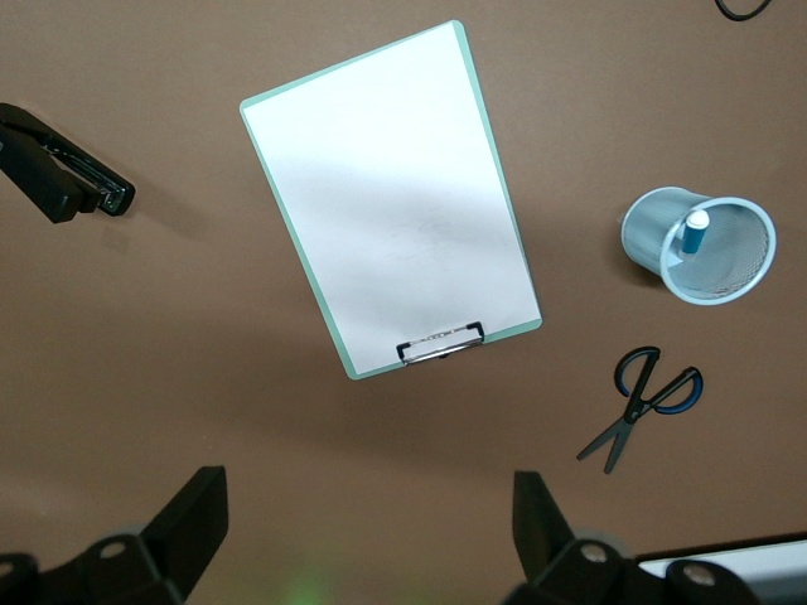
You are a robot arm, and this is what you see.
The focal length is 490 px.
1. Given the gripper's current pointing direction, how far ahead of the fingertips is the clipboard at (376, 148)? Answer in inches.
Still 13.1 in.
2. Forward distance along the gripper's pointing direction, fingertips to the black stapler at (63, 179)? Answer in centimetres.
That'd be 28.6 cm.
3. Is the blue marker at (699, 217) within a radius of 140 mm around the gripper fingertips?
no
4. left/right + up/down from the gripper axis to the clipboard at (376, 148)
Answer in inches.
It's 0.6 in left and 6.9 in up in the gripper's frame.
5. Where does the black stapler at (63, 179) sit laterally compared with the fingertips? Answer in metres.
My estimate is 0.291 m left.
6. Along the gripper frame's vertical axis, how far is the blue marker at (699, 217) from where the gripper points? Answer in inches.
It's 4.0 in up.
